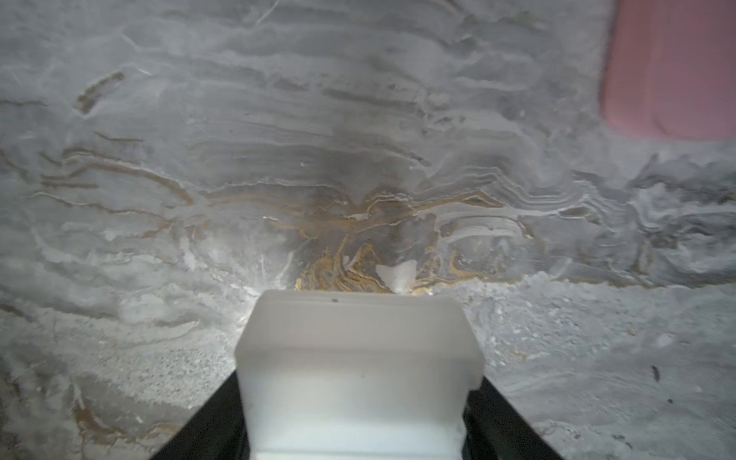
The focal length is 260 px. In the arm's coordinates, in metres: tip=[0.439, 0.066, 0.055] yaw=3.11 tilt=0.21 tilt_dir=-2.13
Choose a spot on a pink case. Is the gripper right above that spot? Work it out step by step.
Pink case: at (663, 55)
Going straight down, the gripper lands at: (351, 305)
Error right in the image ≈ 0.136 m
Error up in the image ≈ 0.110 m
Image right, in the arm's axes = (cos(yaw), sin(yaw)) = (cos(3.11), sin(3.11)) = (-1.000, 0.032)
Image up, in the arm's axes = (-sin(yaw), cos(yaw)) = (-0.032, -1.000)
Move = error right × image right + error up × image up = 0.136 × (-1.000, 0.032) + 0.110 × (-0.032, -1.000) = (-0.140, -0.106) m
New position = tip + move = (0.439, 0.066) + (-0.140, -0.106) = (0.299, -0.040) m
Distance to move = √((-0.140)² + (-0.106)²) = 0.176 m
Lined up (within 0.02 m)? 0.176 ≥ 0.02, so no
